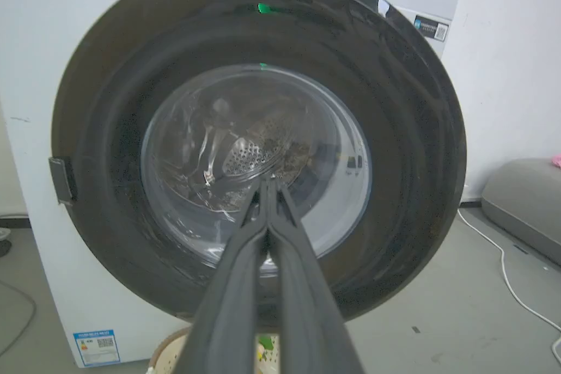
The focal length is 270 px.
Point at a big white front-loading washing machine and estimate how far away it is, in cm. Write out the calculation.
Pixel: (185, 87)
Opposite edges: (18, 175), (465, 158)
Size in pixels = √((465 - 18)² + (175 - 158)²) = 447 px
Physical size ≈ 55.5 cm
Depth = focal length · physical size / size in pixels = 270 · 55.5 / 447 = 33.5 cm
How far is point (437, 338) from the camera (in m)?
0.721
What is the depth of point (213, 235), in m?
0.474
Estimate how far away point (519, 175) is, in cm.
123.4
